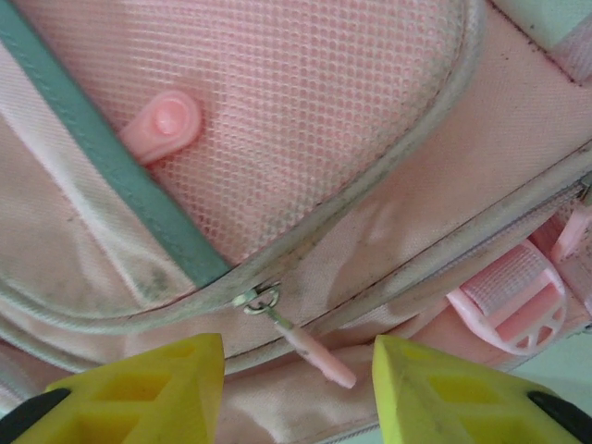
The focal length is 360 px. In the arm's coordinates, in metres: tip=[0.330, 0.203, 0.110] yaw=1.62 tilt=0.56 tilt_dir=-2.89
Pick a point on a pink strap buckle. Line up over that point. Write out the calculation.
Pink strap buckle: at (518, 310)
Going straight down, the gripper lands at: (302, 345)
Gap right in the image ≈ 0.064 m
Gap up in the image ≈ 0.008 m
Image right, in the arm's axes = (cos(yaw), sin(yaw)) = (cos(1.62), sin(1.62)) = (-0.049, 0.999)
Image up, in the arm's axes = (-sin(yaw), cos(yaw)) = (-0.999, -0.049)
Move = gap right × image right + gap up × image up = 0.064 × (-0.049, 0.999) + 0.008 × (-0.999, -0.049) = (-0.011, 0.064) m
Target = tip + move = (0.330, 0.203) + (-0.011, 0.064) = (0.319, 0.267) m
Length of the move = √((-0.011)² + 0.064²) = 0.065 m
Lined up already (within 0.02 m)? 0.065 ≥ 0.02, so no
